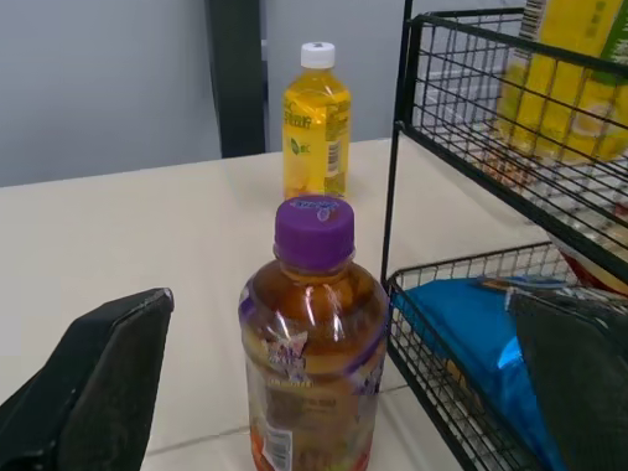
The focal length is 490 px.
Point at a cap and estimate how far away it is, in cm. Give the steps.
Pixel: (314, 234)
Edge pixels: (275, 233), (353, 233)
Apparent span = 353 - 275 = 78 px
True span ≈ 2.8 cm
Distance from the camera = focal length * true span / apparent span = 490 * 2.8 / 78 = 17.6 cm
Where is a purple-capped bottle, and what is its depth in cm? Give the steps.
Pixel: (314, 309)
Edge pixels: (244, 348), (384, 348)
Apparent span = 384 - 244 = 140 px
True span ≈ 5.6 cm
Distance from the camera = focal length * true span / apparent span = 490 * 5.6 / 140 = 19.6 cm
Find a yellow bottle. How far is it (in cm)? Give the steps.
Pixel: (316, 104)
Edge pixels: (284, 119), (348, 121)
Apparent span = sqrt((348 - 284)^2 + (121 - 119)^2) = 64 px
True span ≈ 5.7 cm
Distance from the camera = focal length * true span / apparent span = 490 * 5.7 / 64 = 43.6 cm
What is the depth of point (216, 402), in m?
0.294
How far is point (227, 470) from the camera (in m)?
0.258
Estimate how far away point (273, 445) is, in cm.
21.8
